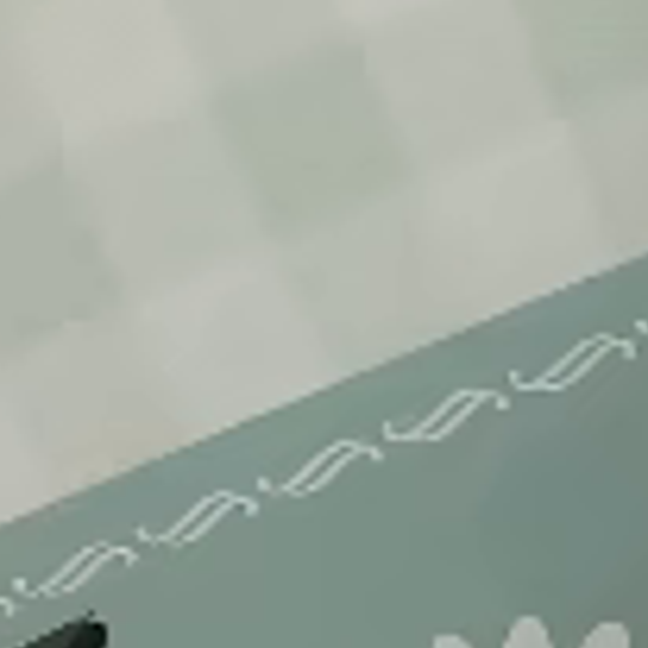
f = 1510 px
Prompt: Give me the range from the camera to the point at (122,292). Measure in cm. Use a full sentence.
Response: The point at (122,292) has a depth from the camera of 38.1 cm.

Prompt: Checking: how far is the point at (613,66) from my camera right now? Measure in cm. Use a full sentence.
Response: Relative to the camera, the point at (613,66) sits at a depth of 36.5 cm.

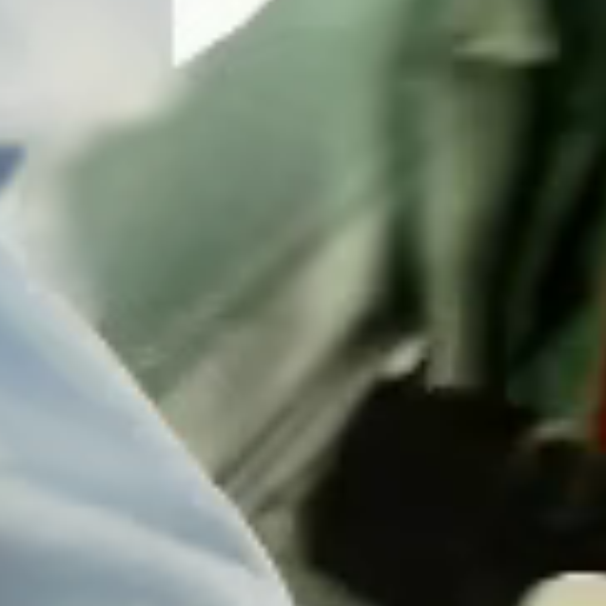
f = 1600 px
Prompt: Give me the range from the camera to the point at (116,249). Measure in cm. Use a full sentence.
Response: The point at (116,249) has a depth from the camera of 43.3 cm.

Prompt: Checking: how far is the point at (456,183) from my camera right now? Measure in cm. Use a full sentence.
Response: Relative to the camera, the point at (456,183) sits at a depth of 62.8 cm.

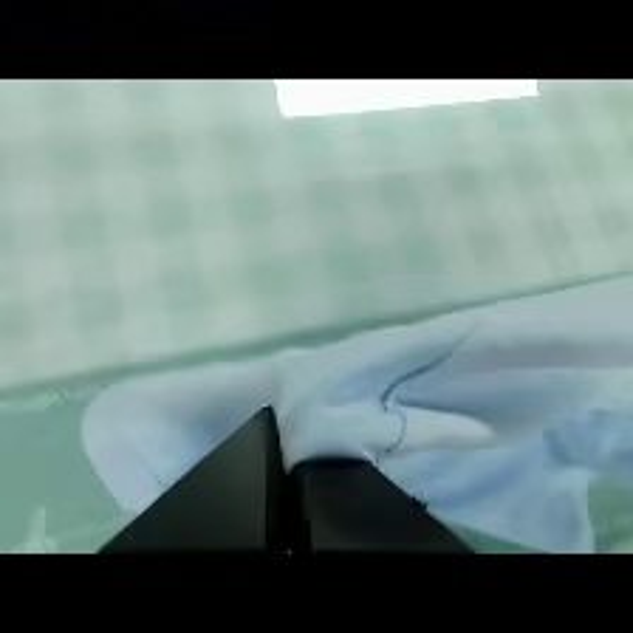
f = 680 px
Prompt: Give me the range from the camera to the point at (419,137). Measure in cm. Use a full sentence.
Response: The point at (419,137) has a depth from the camera of 71.0 cm.

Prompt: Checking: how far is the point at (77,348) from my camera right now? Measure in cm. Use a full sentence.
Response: Relative to the camera, the point at (77,348) sits at a depth of 56.0 cm.

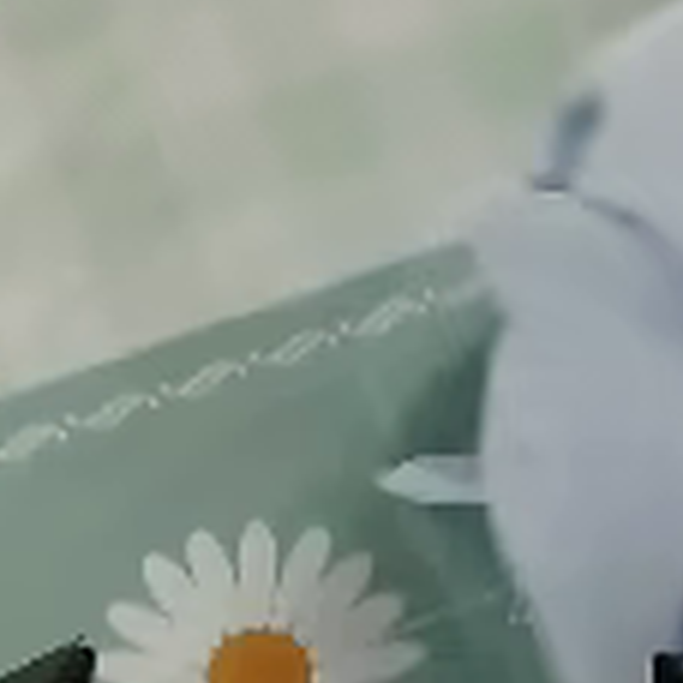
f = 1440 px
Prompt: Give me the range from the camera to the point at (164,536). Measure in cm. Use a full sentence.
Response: The point at (164,536) has a depth from the camera of 51.3 cm.

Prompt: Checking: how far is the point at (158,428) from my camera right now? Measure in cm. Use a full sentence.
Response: Relative to the camera, the point at (158,428) sits at a depth of 51.9 cm.

